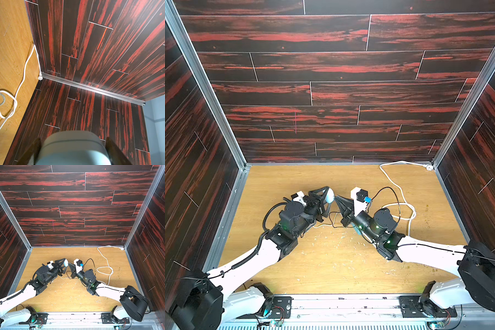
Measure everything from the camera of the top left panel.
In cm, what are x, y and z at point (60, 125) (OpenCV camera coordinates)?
(-16.2, 29.7, 72.0)

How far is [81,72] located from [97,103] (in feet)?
1.014

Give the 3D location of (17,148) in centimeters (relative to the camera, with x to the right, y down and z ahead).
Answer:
(-40.9, 39.1, 57.9)

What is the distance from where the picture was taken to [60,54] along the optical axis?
2.052 feet

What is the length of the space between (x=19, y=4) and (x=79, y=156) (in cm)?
48.5

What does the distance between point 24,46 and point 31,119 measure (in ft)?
1.550

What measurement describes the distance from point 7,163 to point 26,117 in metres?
0.254

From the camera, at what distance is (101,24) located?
17.45 inches

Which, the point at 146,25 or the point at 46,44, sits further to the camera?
the point at 46,44

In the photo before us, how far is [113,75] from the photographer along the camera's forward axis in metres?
0.722

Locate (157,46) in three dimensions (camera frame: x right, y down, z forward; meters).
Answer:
(0.332, -0.150, 0.501)

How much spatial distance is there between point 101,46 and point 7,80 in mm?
462

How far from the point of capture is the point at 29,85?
0.615 metres

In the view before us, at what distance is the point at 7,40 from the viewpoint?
33.1 cm

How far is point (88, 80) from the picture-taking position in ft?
2.719

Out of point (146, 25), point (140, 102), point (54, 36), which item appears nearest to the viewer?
point (146, 25)

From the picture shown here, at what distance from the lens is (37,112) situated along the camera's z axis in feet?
2.320

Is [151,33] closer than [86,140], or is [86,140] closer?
[86,140]

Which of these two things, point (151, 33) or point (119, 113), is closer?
point (151, 33)

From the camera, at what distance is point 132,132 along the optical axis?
0.869 meters

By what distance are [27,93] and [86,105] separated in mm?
472

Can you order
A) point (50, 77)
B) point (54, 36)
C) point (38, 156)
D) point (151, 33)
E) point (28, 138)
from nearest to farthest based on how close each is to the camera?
1. point (38, 156)
2. point (151, 33)
3. point (54, 36)
4. point (28, 138)
5. point (50, 77)

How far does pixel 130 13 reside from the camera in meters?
0.395
